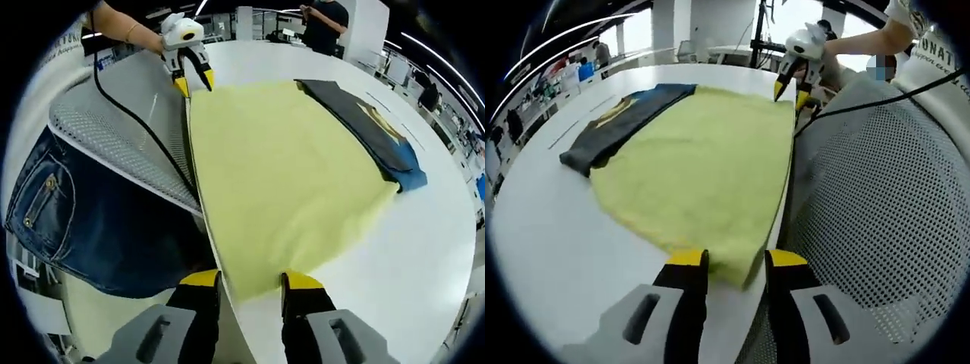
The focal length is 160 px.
In this picture, how far from the camera is the yellow-green garment at column 705, row 167, in m? Digits only. -> 0.189
Give the depth of the folded dark garment at column 621, row 121 relative to the camera. Measure in m. Digits only. -> 0.259
Give me the depth of the spot at column 679, row 215. Measure in m. Digits only. -> 0.148
How far away from the viewer does the spot at column 744, row 131 sit, in m? Digits only. -> 0.241
